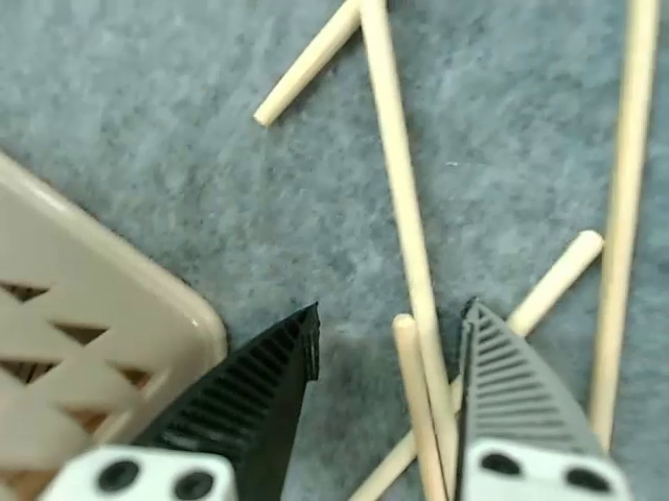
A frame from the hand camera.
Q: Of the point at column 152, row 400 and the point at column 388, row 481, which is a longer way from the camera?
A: the point at column 388, row 481
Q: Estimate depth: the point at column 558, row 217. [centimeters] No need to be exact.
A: 11 cm
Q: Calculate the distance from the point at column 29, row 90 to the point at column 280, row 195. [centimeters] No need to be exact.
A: 7 cm
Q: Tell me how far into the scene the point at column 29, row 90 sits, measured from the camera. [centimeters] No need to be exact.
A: 12 cm
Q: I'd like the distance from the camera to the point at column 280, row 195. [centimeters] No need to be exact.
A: 12 cm
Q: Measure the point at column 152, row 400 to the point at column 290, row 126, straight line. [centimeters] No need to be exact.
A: 7 cm
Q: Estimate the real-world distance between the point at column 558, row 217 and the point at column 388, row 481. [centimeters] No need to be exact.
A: 8 cm
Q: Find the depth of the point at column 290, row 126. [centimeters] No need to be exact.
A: 11 cm
